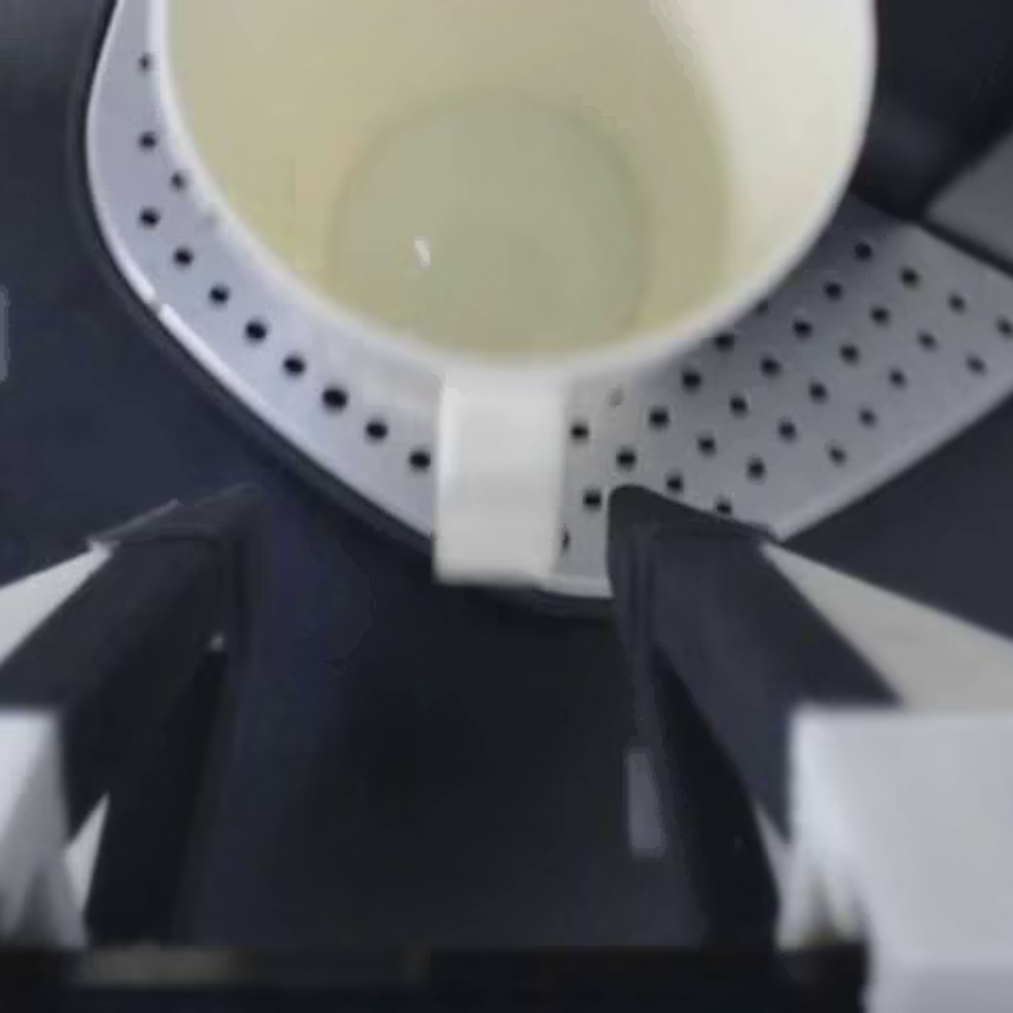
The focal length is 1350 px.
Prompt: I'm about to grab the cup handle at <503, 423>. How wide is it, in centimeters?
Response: 1.4 centimeters

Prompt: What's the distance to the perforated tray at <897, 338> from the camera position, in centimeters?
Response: 23.0 centimeters

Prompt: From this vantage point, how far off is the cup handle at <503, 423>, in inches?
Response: 6.0 inches

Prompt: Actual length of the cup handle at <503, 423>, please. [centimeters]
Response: 2.5 centimeters

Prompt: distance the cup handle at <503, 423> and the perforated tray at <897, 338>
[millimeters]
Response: 108 millimeters

